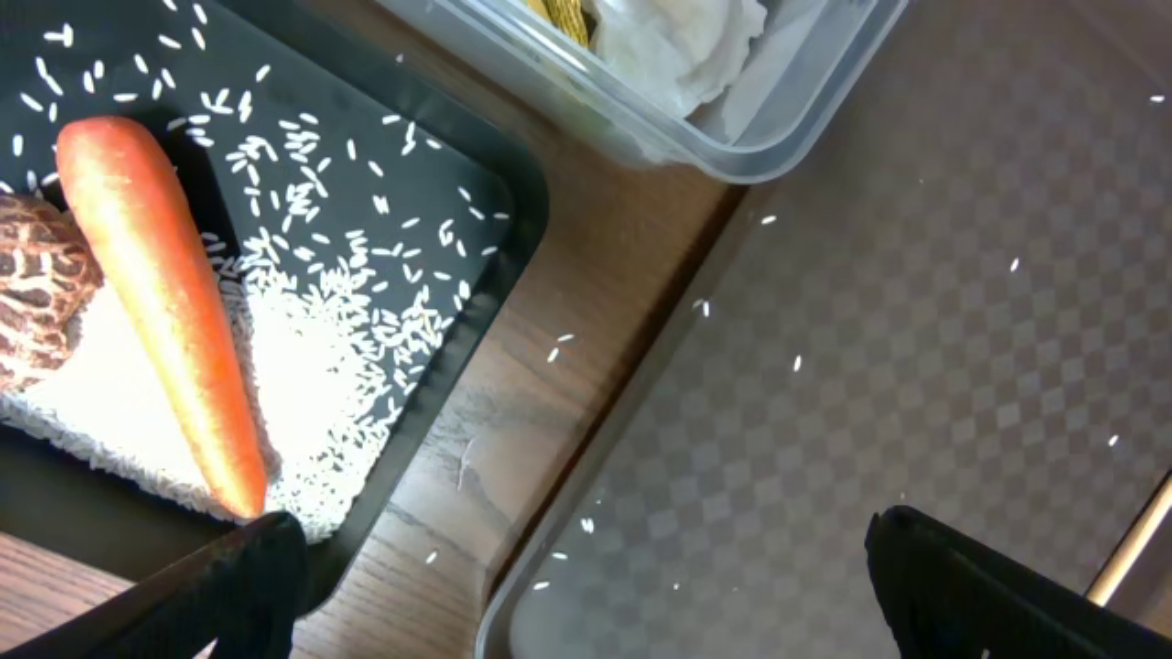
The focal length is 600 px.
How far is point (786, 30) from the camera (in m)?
0.226
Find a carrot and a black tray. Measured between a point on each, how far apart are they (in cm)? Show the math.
Carrot: at (123, 193), depth: about 18.4 cm
Black tray: at (79, 511), depth: about 20.6 cm
Offset in the image plane: about 11.2 cm
Depth offset = 20.6 - 18.4 = 2.2 cm
Straight-line distance = sqrt(offset in the image plane^2 + depth offset^2) = sqrt(11.2^2 + 2.2^2) = 11.4 cm
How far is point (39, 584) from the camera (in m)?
0.222
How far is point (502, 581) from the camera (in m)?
0.255
